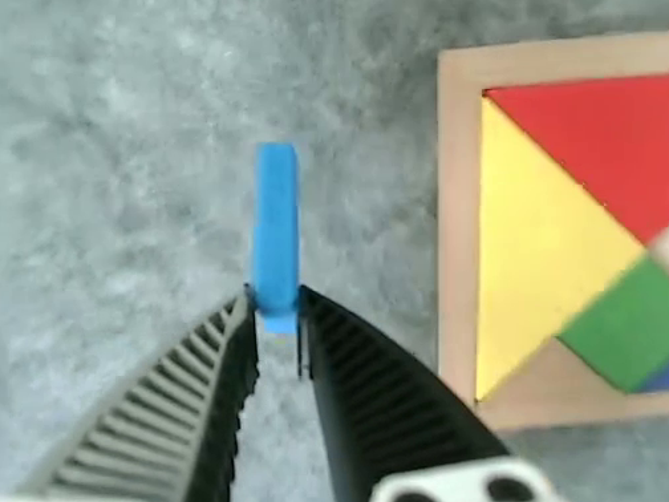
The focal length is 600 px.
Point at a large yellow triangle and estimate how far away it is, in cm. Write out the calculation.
Position in the image: (554, 247)
Edge pixels: (480, 248), (642, 252)
Span in pixels = √((642 - 480)² + (252 - 248)²) = 162 px
Physical span ≈ 4.5 cm
Distance from the camera = focal length · physical span / span in pixels = 600 · 4.5 / 162 = 16.7 cm
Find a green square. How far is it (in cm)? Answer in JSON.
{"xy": [641, 323], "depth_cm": 18.1}
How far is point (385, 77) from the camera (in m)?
0.16
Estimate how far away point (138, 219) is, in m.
0.18
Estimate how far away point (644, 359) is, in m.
0.19
